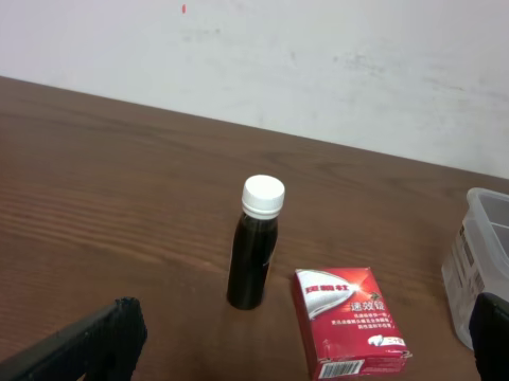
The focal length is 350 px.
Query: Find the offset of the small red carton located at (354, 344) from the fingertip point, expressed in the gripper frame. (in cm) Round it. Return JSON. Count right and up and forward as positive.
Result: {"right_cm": 4, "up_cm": -13, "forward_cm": 10}
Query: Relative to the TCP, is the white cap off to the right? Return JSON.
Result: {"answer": false}
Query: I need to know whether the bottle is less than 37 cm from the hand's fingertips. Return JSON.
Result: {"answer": true}
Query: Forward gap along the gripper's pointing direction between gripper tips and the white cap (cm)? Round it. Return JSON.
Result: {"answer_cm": 14}
